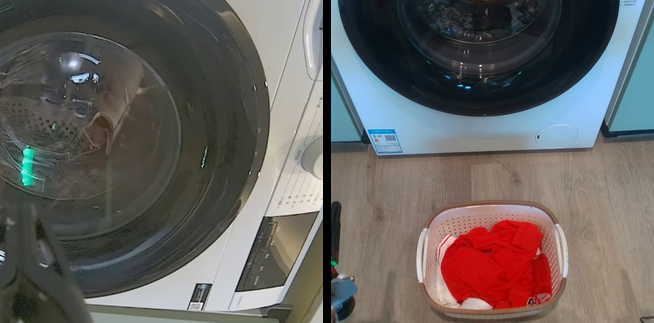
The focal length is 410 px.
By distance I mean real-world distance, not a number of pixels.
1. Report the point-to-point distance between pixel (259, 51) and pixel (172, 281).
370 mm
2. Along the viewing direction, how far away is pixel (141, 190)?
578 mm
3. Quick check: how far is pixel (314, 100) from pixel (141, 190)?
228 mm
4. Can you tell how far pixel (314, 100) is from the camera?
534 mm
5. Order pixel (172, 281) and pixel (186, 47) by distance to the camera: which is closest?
pixel (186, 47)
